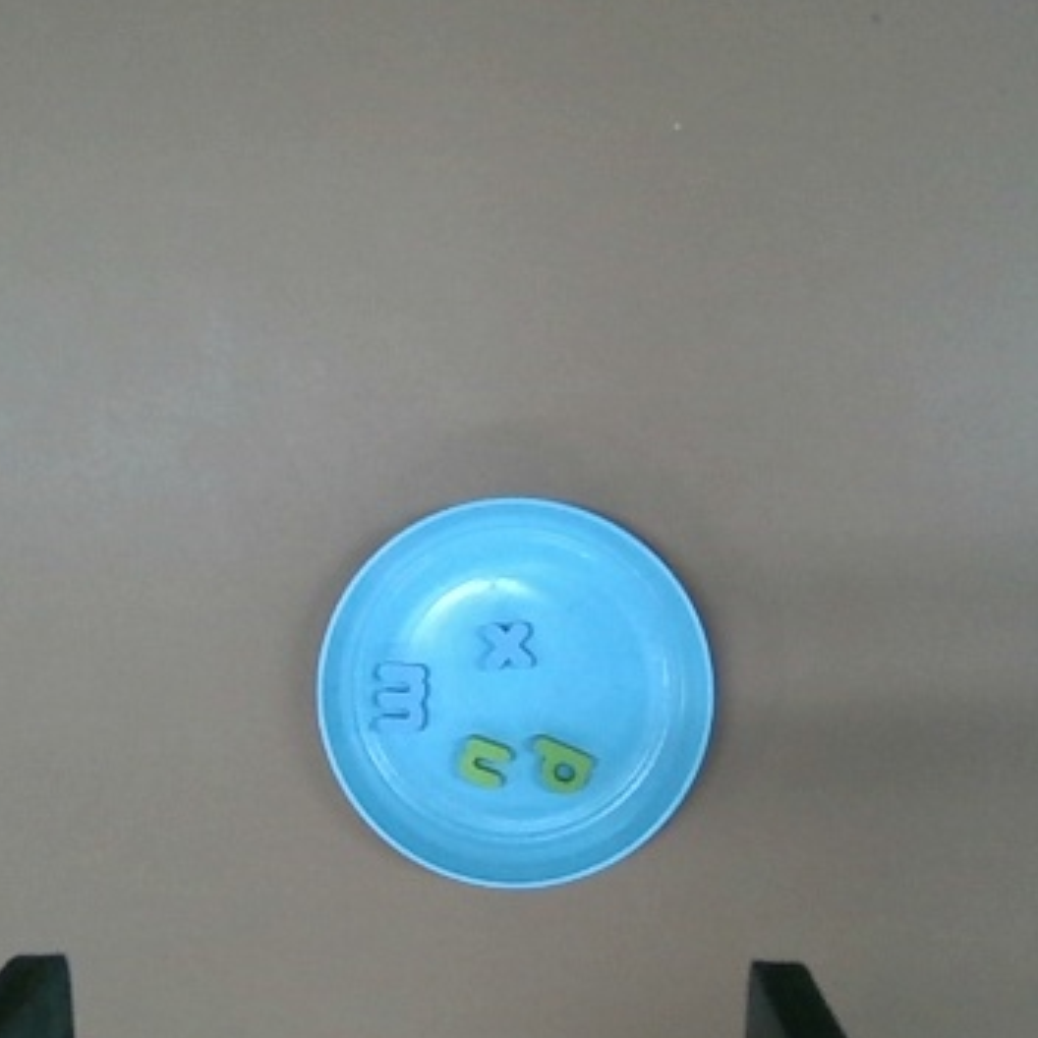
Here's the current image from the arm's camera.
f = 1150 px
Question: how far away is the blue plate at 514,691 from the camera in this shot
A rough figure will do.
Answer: Looks like 0.60 meters.

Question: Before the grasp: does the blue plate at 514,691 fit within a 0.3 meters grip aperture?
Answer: Yes.

